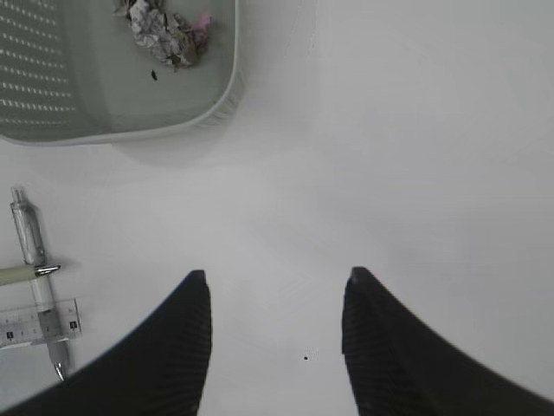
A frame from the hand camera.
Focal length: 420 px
How far is the ruler laterally from where the fingertips are?
A) left by 18.7cm B) right by 18.7cm

A) left by 18.7cm

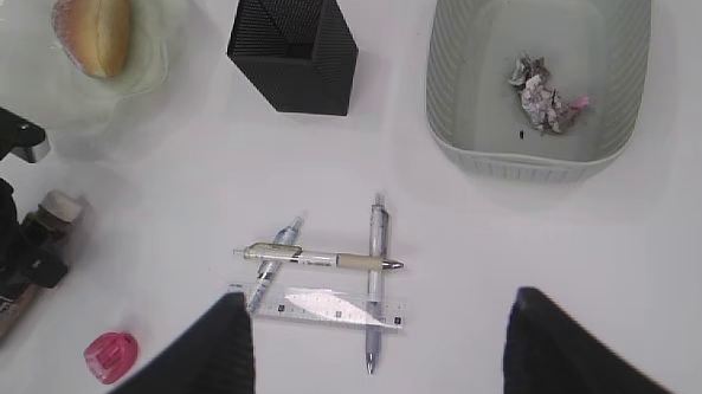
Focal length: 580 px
How far is the ruler laterally from where the fingertips are?
A) right by 3.8cm B) left by 3.8cm

B) left by 3.8cm

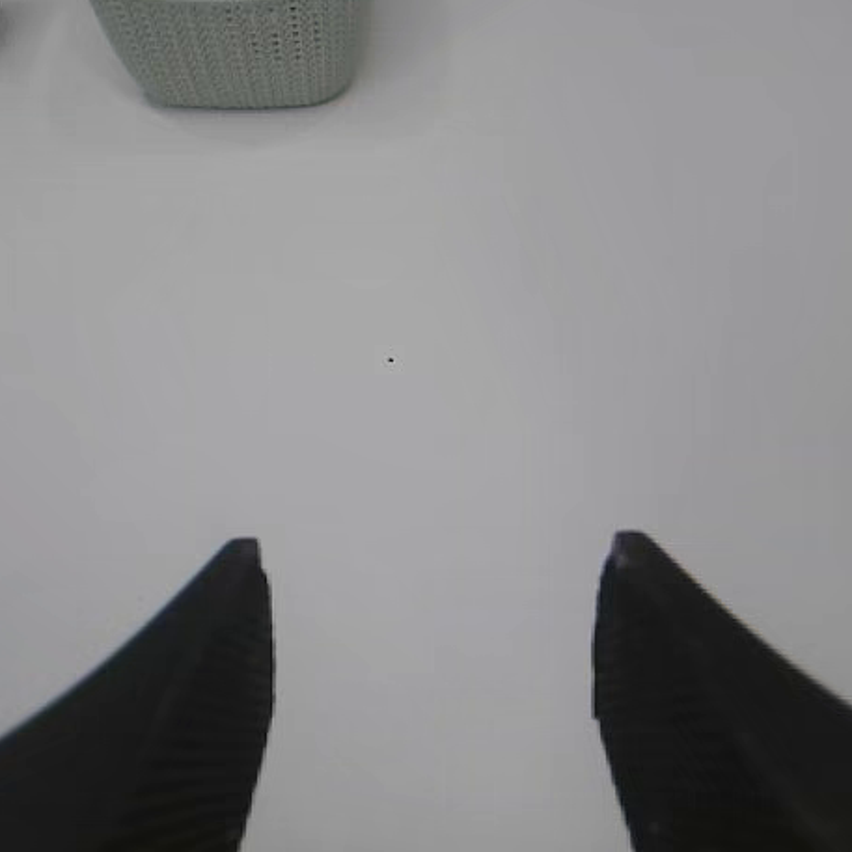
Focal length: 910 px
How far is the basket at column 200, row 41 laterally from where the fingertips are?
A) right by 11.0cm B) left by 11.0cm

B) left by 11.0cm

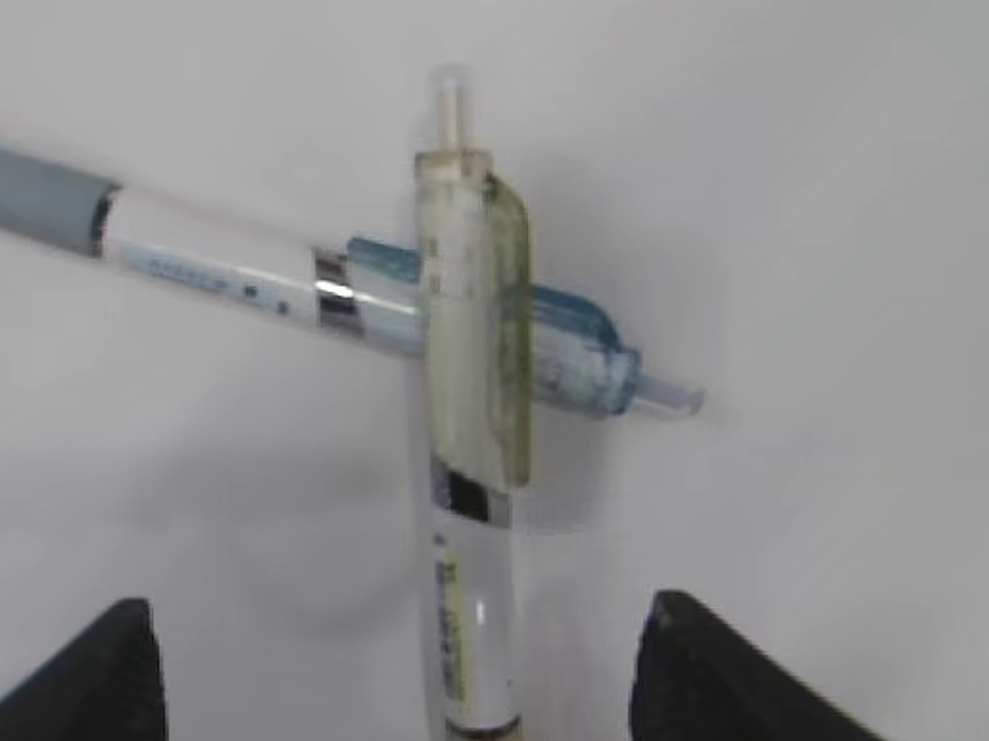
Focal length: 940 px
How far is the grey pen at column 354, row 292 laterally from where the fingertips are?

left by 0.5cm

